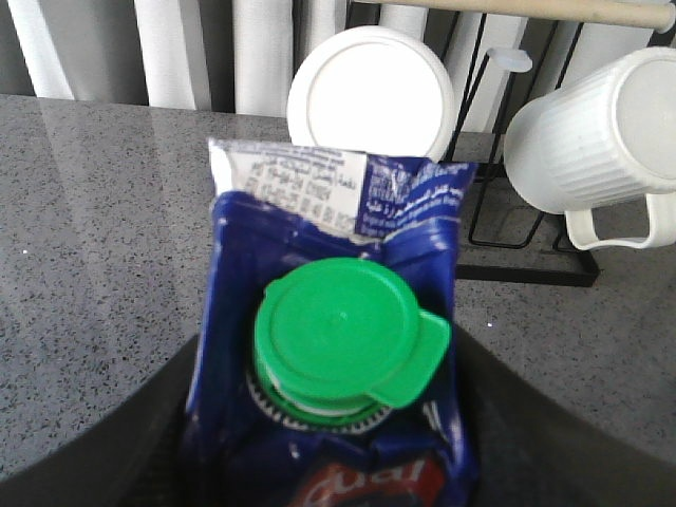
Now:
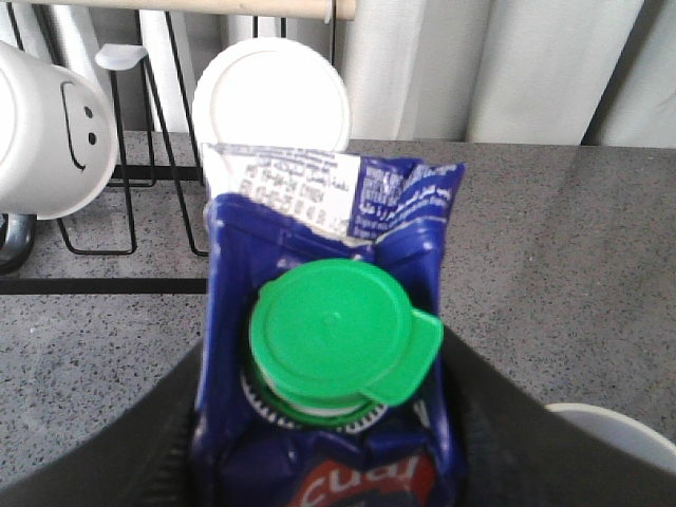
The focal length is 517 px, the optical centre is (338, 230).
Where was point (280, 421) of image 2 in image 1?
moved
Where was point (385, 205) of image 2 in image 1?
moved
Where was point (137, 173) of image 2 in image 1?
hidden
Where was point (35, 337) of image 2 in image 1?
hidden
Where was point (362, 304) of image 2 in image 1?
moved
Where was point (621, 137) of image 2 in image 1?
out of view
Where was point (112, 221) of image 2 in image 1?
hidden
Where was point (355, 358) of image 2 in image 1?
moved
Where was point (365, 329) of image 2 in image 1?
moved
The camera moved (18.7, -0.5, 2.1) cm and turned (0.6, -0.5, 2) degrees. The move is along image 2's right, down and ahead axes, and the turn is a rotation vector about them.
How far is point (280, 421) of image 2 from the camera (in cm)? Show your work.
Match in image 1: it moved, so can't triangulate
Depth by eye ≈ 8.7 cm
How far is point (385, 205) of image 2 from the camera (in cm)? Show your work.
Match in image 1: it moved, so can't triangulate
Depth by eye ≈ 10.0 cm
